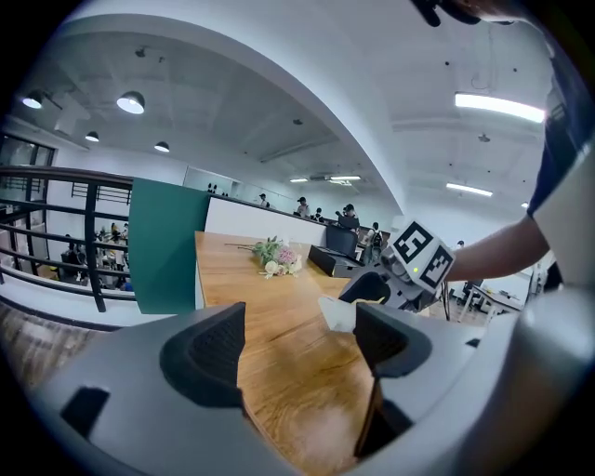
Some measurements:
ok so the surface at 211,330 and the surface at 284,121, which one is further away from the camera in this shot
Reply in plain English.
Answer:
The surface at 284,121 is the more distant one.
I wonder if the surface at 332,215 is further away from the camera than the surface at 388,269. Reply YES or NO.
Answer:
YES
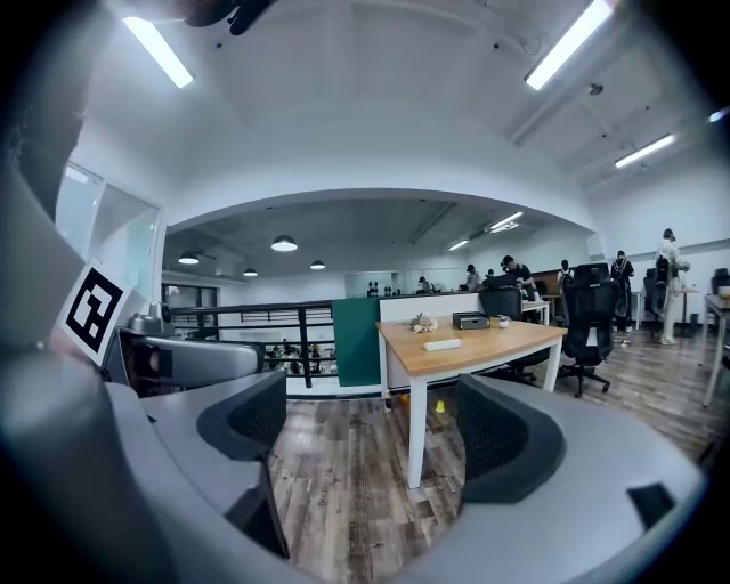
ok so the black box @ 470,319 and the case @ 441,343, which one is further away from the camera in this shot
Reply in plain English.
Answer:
The black box is the more distant one.
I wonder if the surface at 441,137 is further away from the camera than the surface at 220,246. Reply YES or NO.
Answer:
NO
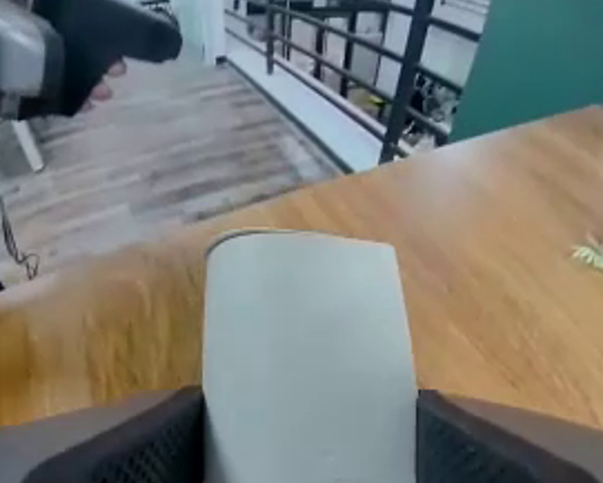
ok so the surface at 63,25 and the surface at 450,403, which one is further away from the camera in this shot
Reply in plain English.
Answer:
The surface at 63,25 is the more distant one.
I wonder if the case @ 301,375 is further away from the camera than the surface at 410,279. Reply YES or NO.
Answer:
NO
